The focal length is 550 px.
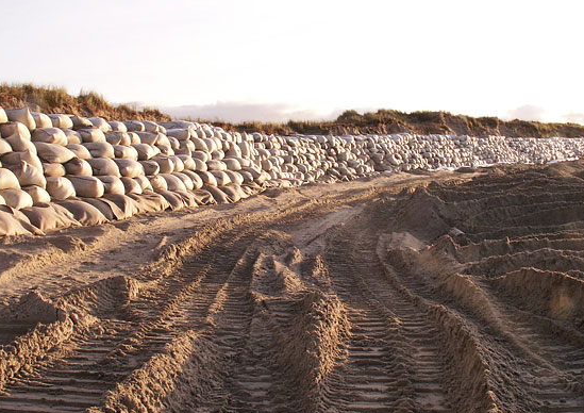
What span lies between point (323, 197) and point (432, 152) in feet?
36.4

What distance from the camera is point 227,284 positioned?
5.03m

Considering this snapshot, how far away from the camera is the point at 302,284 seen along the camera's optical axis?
5.03 metres

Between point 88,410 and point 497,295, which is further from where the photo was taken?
point 497,295

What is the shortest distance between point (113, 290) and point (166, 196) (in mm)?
4603

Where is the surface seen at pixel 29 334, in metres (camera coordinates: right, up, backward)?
(-1.60, -0.78, -3.35)

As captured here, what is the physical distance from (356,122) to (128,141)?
14.8m

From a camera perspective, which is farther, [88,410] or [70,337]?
[70,337]

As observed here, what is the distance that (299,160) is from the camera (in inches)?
587

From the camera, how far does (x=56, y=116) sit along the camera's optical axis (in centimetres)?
817

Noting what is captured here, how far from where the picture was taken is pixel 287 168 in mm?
14154

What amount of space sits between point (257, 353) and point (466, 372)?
125 centimetres

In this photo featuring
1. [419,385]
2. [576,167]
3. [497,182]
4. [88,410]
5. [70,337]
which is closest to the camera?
[88,410]

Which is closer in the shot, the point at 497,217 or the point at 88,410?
the point at 88,410

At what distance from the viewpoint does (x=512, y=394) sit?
260 cm

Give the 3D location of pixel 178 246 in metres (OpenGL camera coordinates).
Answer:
(-1.31, -0.46, -6.32)

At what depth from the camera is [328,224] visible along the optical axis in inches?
337

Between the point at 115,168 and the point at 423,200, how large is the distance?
477 centimetres

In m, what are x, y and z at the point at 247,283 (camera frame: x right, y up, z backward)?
(-0.41, -0.71, -5.08)

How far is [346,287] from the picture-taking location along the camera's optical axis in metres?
5.00

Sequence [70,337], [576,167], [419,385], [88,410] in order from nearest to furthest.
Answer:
[88,410], [419,385], [70,337], [576,167]

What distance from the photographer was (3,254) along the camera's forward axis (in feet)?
17.2

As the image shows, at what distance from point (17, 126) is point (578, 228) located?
23.0 ft
